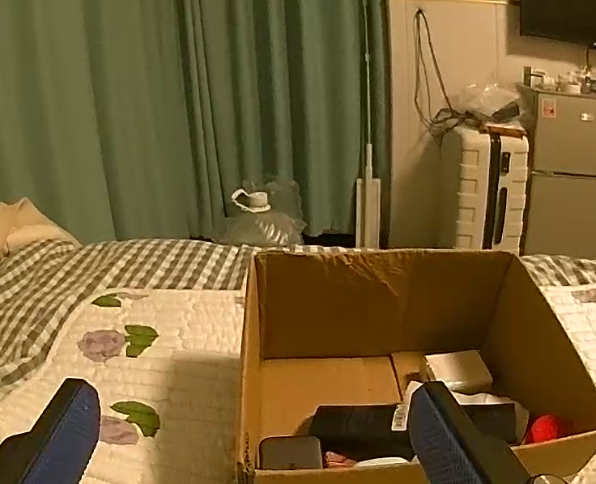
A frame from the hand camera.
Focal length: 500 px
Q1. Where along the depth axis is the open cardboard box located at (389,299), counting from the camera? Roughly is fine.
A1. ~0.40 meters

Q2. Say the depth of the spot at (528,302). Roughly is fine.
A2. ~0.36 meters

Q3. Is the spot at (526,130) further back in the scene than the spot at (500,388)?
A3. Yes

